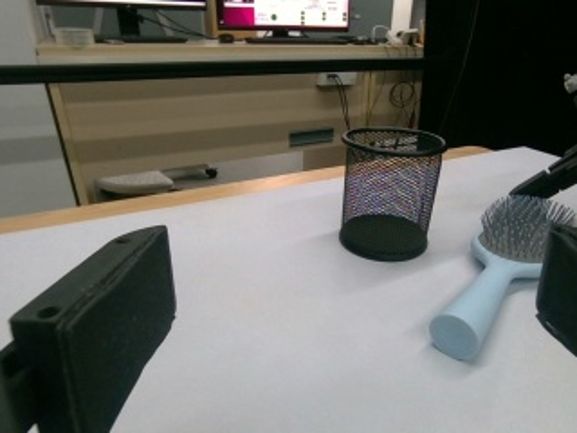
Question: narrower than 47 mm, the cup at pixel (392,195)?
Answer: no

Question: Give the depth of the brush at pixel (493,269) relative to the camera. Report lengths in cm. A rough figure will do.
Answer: ~29 cm

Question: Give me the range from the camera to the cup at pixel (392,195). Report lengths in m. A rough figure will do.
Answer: ~0.32 m

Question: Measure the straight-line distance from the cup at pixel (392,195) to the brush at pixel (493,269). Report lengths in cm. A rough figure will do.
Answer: ~9 cm

